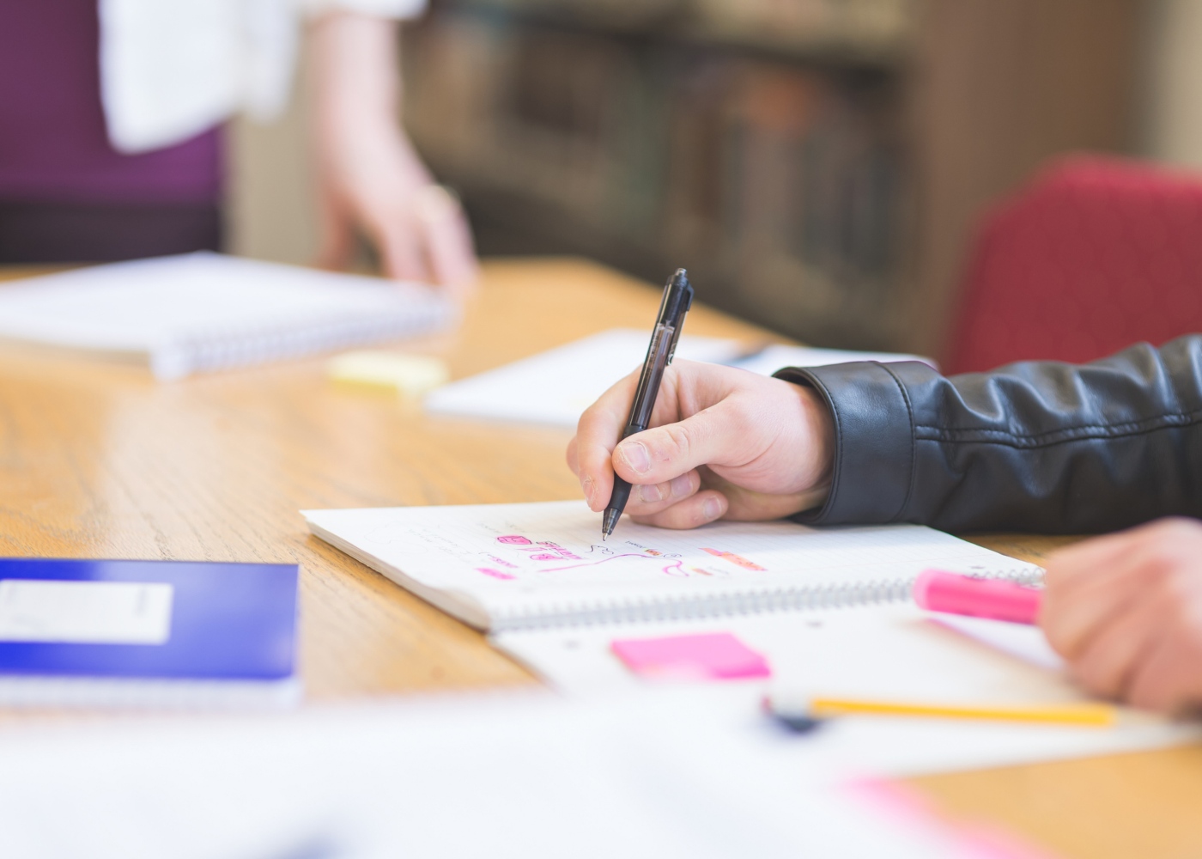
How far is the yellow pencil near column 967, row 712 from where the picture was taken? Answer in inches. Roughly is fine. Approx. 30 in.
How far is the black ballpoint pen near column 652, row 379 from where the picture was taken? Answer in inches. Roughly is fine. Approx. 38 in.
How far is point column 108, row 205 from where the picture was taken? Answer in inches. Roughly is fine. Approx. 69 in.
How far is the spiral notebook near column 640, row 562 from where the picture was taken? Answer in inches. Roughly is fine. Approx. 36 in.
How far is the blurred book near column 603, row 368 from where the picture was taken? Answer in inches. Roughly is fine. Approx. 53 in.
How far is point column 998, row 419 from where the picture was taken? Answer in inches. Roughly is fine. Approx. 40 in.
